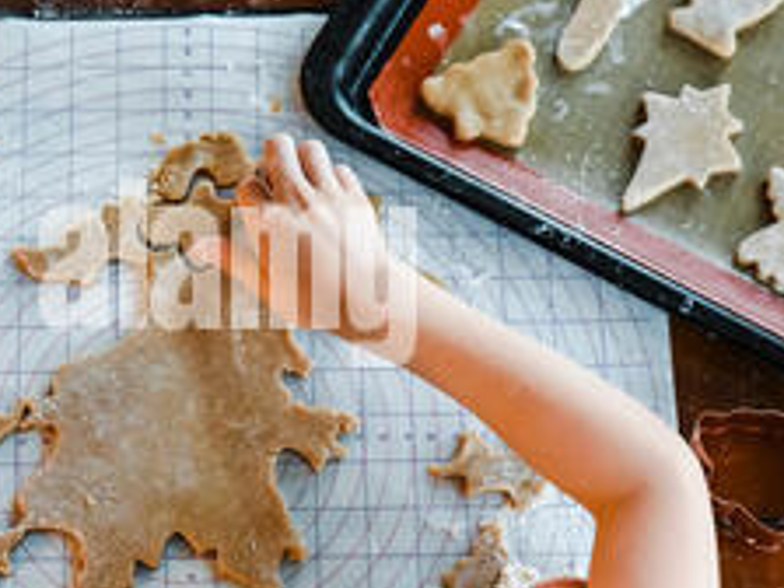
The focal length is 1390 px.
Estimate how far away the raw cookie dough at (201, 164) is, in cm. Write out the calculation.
Endpoints: (149, 177), (252, 161)
True span ≈ 7.2 cm
Span in pixels = √((252 - 149)² + (177 - 161)²) = 104 px
Depth = focal length · true span / span in pixels = 1390 · 7.2 / 104 = 96.2 cm
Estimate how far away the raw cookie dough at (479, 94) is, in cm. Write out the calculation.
Endpoints: (419, 92), (538, 92)
True span ≈ 8.3 cm
Span in pixels = 538 - 419 = 119 px
Depth = focal length · true span / span in pixels = 1390 · 8.3 / 119 = 96.9 cm
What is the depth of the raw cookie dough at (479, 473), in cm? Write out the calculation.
Endpoints: (454, 440), (541, 494)
True span ≈ 6.7 cm
Span in pixels = √((541 - 454)² + (494 - 440)²) = 102 px
Depth = focal length · true span / span in pixels = 1390 · 6.7 / 102 = 91.3 cm
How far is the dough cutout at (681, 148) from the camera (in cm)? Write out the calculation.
Endpoints: (646, 92), (646, 207)
True span ≈ 7.9 cm
Span in pixels = 207 - 92 = 115 px
Depth = focal length · true span / span in pixels = 1390 · 7.9 / 115 = 95.5 cm
